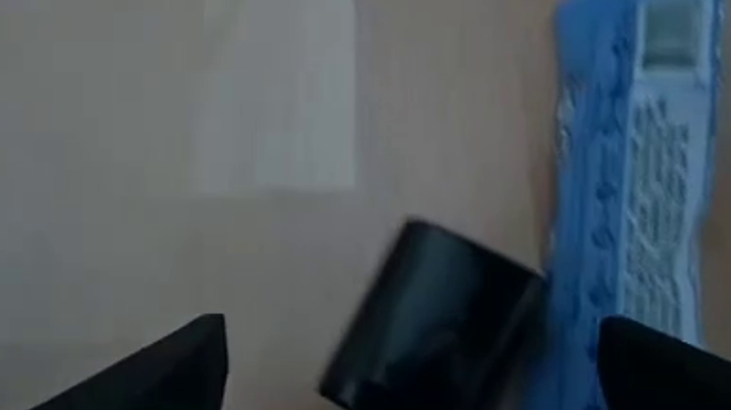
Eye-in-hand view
Work out how much the end effector should move sideways and vertically to point at the blue crinkly plastic packet seen at (x=624, y=214). I need it in cm. Just the number. Count right and up as positive. +4.4, +1.5
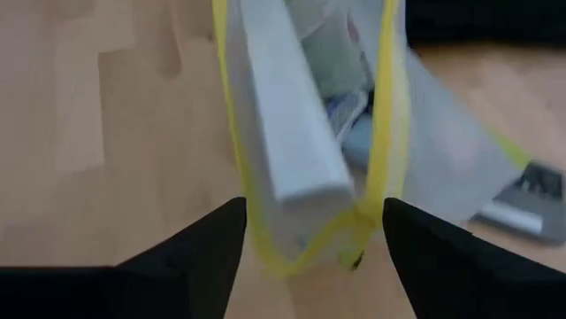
Work out how much the end effector should move sideways and vertically to point at the white box seen at (x=292, y=133). I need it in cm. Just the number. Positive means right and up. -0.7, +2.0
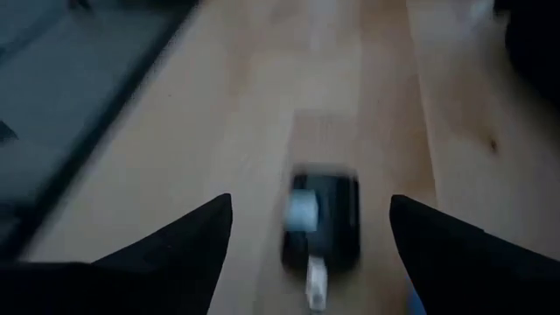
Work out how much the end effector should move sideways and vertically to point at the charger seen at (x=323, y=229). I need it in cm. Just the number. Positive means right and up. +0.7, -1.7
